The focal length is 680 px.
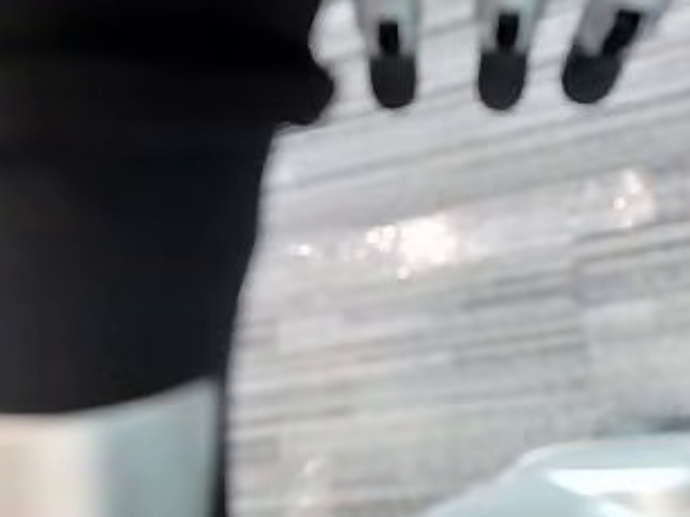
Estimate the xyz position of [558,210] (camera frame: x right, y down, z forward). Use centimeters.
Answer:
(18.7, -4.2, 58.0)

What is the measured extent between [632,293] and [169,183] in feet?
1.682

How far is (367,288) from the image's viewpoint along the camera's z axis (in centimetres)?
63.9

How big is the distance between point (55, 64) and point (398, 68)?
2.98 inches

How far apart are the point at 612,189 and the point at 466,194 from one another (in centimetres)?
12.9

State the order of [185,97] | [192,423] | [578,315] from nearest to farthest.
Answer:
[185,97] < [192,423] < [578,315]

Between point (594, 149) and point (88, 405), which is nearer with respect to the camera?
point (88, 405)

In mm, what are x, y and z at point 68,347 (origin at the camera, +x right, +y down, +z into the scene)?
(-41, 13, 106)

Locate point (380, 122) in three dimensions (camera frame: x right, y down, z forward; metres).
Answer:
(0.037, -0.136, 0.676)

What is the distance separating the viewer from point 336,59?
2.360 feet

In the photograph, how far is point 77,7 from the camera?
8.2 cm

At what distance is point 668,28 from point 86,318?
60.7 centimetres

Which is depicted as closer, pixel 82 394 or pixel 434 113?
pixel 82 394

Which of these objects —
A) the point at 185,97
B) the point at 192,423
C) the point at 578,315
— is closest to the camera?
the point at 185,97

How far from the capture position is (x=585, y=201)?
0.572 m

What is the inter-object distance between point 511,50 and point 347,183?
525 millimetres

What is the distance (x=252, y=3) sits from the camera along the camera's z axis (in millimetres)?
88

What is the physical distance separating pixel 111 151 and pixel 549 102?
1.869 ft

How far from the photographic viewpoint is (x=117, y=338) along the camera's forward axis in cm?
10.8

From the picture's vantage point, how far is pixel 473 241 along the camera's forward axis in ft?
1.984

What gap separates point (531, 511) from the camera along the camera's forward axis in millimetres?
259

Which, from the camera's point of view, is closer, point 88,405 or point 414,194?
point 88,405

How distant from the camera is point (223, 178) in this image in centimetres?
10.4
